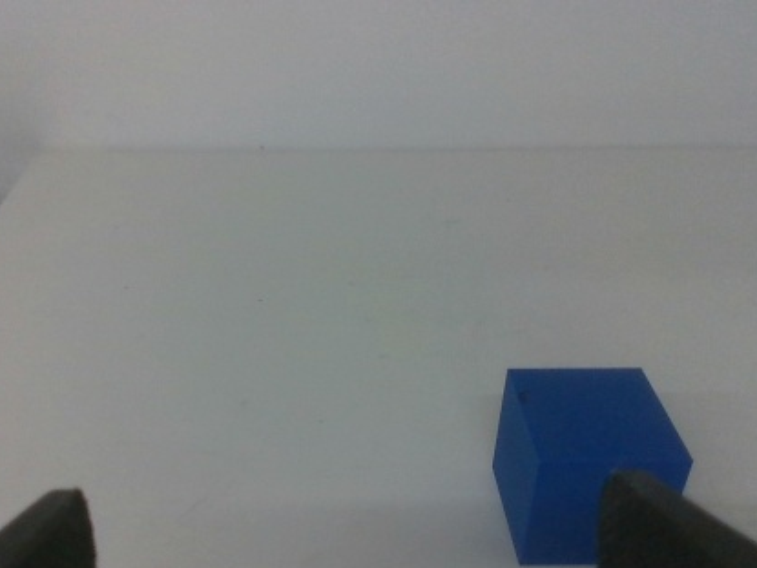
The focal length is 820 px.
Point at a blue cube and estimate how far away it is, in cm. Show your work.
Position in the image: (588, 428)
Edges: (591, 369), (591, 563)
Apparent span = 563 - 369 = 194 px
Real span: about 6.8 cm
Depth = focal length * real span / apparent span = 820 * 6.8 / 194 = 28.7 cm
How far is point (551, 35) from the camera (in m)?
0.574
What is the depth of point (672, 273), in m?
0.467
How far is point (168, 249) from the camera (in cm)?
49.4
